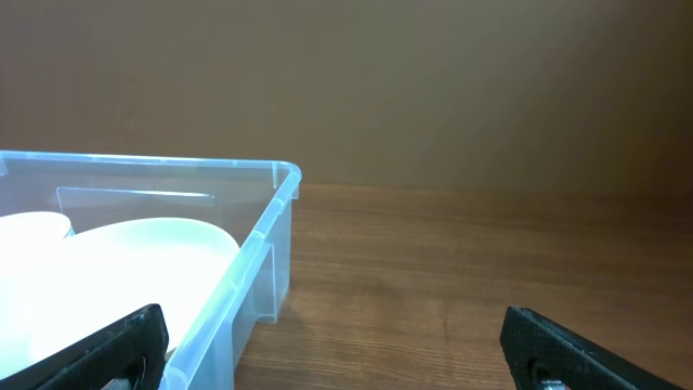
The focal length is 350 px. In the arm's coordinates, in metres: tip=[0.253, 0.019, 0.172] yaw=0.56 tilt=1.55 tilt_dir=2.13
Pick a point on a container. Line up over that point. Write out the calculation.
Container: pixel (104, 189)
Going straight down, the gripper lands: below the picture
Error right in the picture ≈ -0.265 m
Error up in the picture ≈ 0.278 m
Picture right, in the arm's axes = (cos(yaw), sin(yaw)) = (cos(0.56), sin(0.56)) = (0.847, 0.531)
Picture up, in the arm's axes = (-sin(yaw), cos(yaw)) = (-0.531, 0.847)
Move = error right × picture right + error up × picture up = -0.265 × (0.847, 0.531) + 0.278 × (-0.531, 0.847) = (-0.372, 0.095) m
Goal = tip + move = (0.253, 0.019) + (-0.372, 0.095) = (-0.119, 0.114) m
Length of the move = √((-0.372)² + 0.095²) = 0.384 m
Lined up before the move (within 0.02 m)? 0.384 ≥ 0.02, so no
